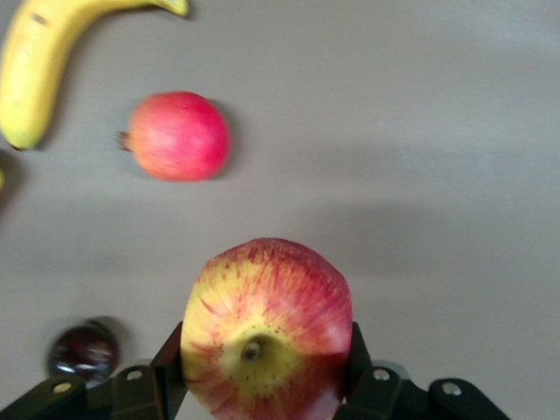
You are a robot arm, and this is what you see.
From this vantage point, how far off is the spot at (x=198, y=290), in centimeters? ~13.1cm
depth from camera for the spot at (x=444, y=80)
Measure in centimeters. ~34.3cm
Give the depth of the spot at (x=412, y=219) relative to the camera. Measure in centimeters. ~36.3cm
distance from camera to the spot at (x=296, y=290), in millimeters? ~124mm
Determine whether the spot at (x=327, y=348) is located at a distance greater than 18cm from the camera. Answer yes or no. no
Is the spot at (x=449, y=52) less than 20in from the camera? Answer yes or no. yes
